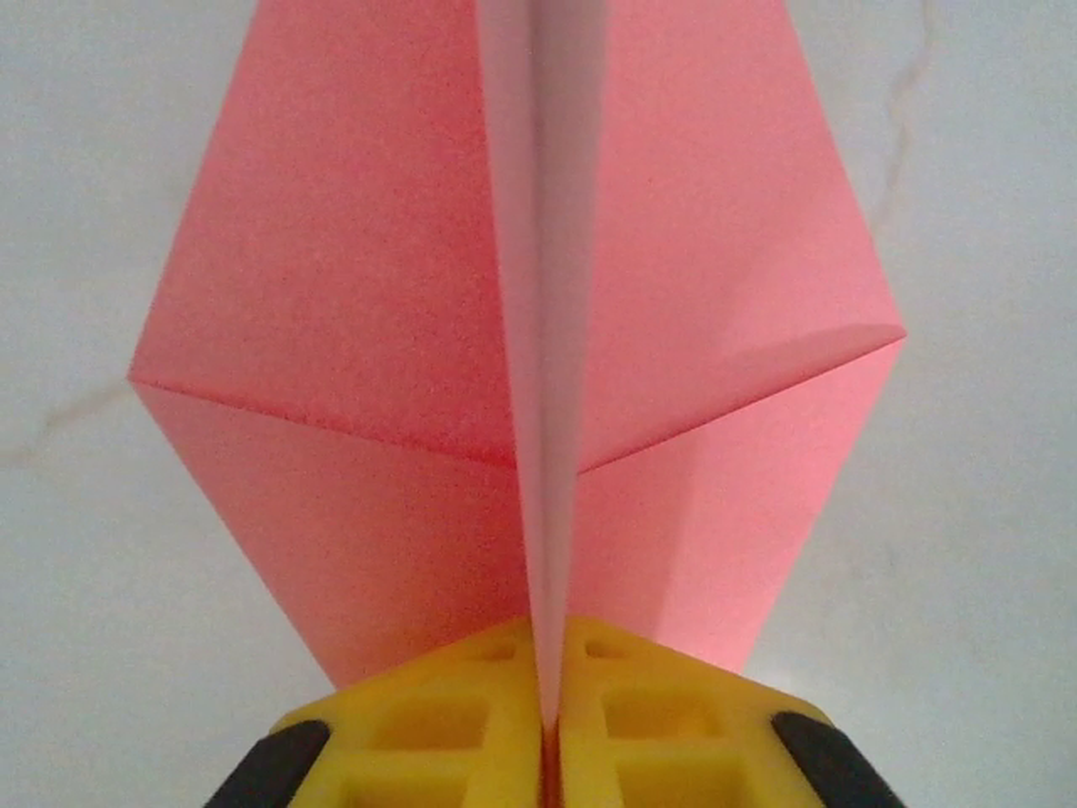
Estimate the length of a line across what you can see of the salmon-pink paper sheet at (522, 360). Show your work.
Physical span ≈ 9.8 cm
Opposite edges: (133, 360), (892, 360)
Span in pixels = 892 - 133 = 759 px
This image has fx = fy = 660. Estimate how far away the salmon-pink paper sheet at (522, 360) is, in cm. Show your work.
Distance = focal length · physical span / span in pixels = 660 · 9.8 / 759 = 8.5 cm
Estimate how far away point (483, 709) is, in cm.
6.9
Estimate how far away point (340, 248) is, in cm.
7.9
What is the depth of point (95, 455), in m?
0.12
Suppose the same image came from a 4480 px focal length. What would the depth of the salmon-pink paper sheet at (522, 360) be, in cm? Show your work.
Distance = focal length · physical span / span in pixels = 4480 · 9.8 / 759 = 57.8 cm
